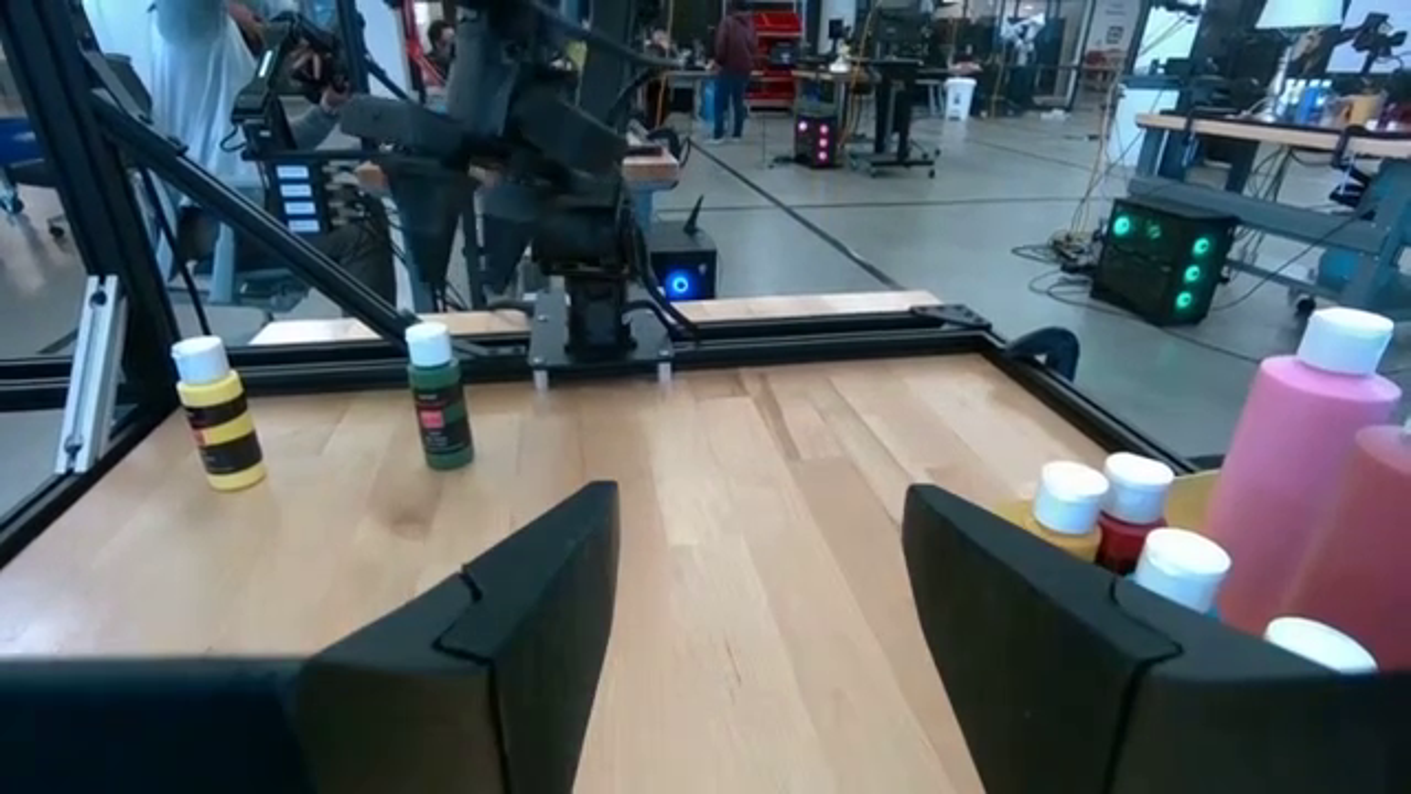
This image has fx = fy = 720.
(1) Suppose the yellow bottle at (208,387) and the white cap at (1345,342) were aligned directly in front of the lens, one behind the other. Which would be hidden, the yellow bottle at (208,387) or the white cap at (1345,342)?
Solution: the yellow bottle
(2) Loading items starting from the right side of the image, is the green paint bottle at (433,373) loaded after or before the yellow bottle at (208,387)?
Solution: before
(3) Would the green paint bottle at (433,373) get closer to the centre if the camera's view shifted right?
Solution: no
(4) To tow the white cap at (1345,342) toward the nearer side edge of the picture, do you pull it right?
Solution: yes
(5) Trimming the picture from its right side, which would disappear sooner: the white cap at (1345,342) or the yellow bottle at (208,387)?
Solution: the white cap
